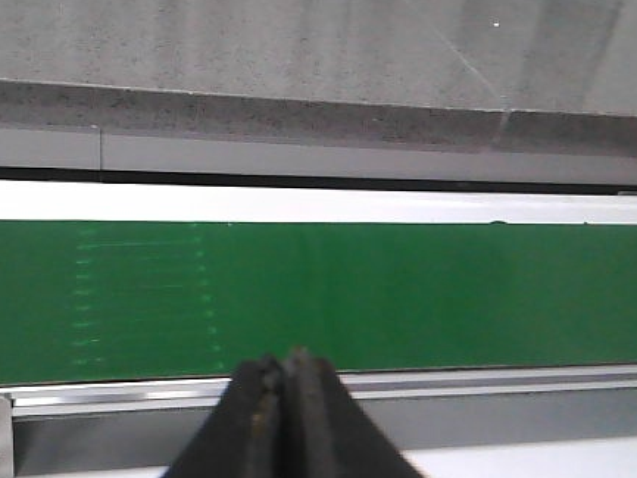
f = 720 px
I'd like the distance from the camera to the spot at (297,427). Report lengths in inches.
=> The estimated depth of the spot at (297,427) from the camera is 3.9 in.
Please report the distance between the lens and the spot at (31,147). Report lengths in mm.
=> From the viewpoint of this photo, the spot at (31,147) is 628 mm away.
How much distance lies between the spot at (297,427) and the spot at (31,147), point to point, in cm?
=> The segment joining the spot at (297,427) and the spot at (31,147) has a length of 59.4 cm.
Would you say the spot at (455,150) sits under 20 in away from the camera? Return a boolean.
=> False
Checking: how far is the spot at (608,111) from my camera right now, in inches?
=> The distance between the lens and the spot at (608,111) is 28.8 in.
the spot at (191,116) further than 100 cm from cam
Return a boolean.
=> False
